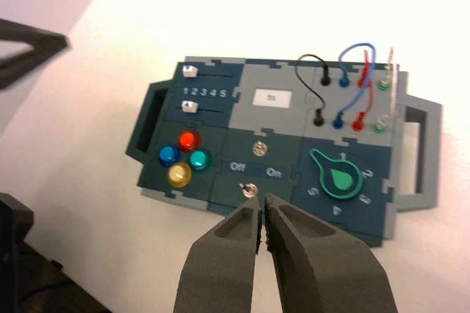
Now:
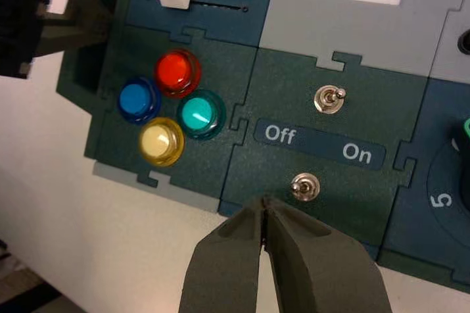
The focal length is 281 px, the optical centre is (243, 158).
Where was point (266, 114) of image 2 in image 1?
[231, 157]
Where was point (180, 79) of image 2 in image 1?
[190, 143]
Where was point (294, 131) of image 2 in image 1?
[244, 165]
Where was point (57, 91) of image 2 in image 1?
[126, 153]
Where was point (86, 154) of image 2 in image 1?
[138, 184]
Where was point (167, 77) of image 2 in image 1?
[184, 143]
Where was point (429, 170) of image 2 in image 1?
[306, 177]
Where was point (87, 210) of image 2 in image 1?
[124, 235]
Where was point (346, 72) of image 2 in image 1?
[267, 136]
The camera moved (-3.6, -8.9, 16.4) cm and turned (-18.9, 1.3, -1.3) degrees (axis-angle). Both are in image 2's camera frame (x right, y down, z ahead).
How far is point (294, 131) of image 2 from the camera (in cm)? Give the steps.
In image 1: (244, 165)
Lens distortion: small
With the camera's turn undone = (244, 165) rotated by (18.9, -1.3, 1.3) degrees = (238, 69)
Disparity in y = 69 - 131 = -62 px
Pixels from centre = 69 - 158 = -89 px
Depth = (focal length × move down - pixels from centre × move ahead) / disparity = (281 × (-8.9) - (-89) × 16.4) / (-62) = (-2500.9 - (-1459.6)) / (-62) = -1041.3 / (-62) = 16.8 cm
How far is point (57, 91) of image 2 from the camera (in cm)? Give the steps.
In image 1: (126, 153)
Lens distortion: small
With the camera's turn undone = (126, 153) rotated by (18.9, -1.3, 1.3) degrees = (112, 53)
Disparity in x = 112 - 57 = 55 px
Pixels from centre = 112 - 243 = -131 px
Depth = (focal length × move right - pixels from centre × move ahead) / disparity = (281 × (-3.6) - (-131) × 16.4) / 55 = (-1011.6 - (-2148.4)) / 55 = 1136.8 / 55 = 20.7 cm
